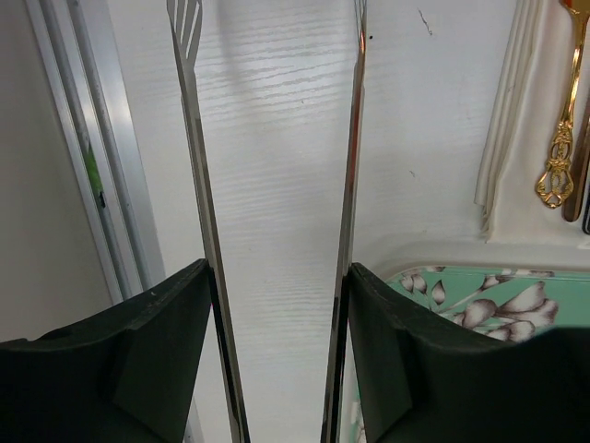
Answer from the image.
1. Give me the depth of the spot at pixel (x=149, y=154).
9.7 in
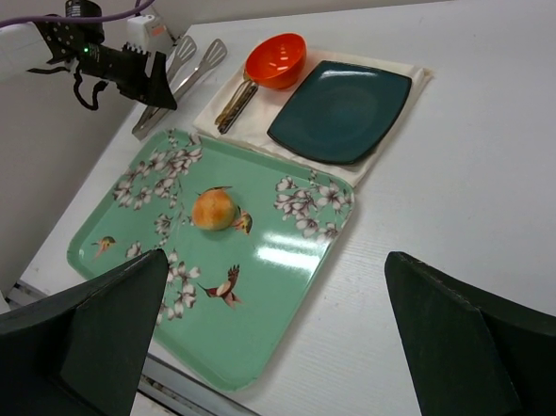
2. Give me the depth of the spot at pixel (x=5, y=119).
26.9 in
